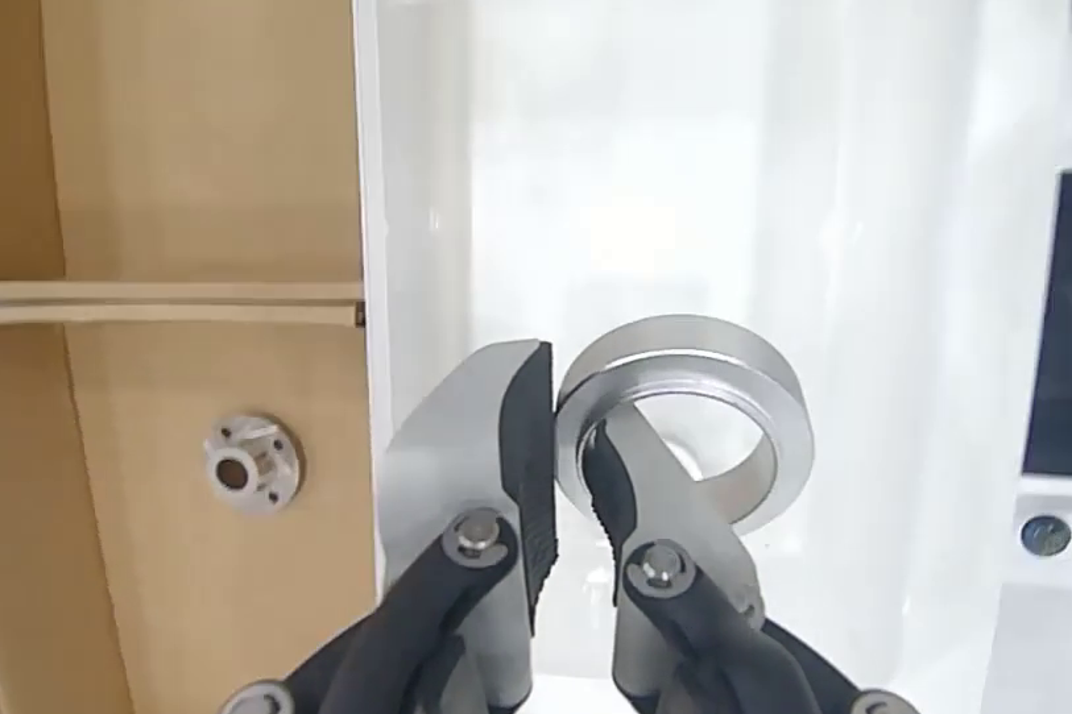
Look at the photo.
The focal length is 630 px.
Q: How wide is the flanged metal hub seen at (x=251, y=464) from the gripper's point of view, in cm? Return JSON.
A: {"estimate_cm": 4.8}
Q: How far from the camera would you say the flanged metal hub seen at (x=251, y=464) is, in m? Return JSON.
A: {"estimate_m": 0.320}
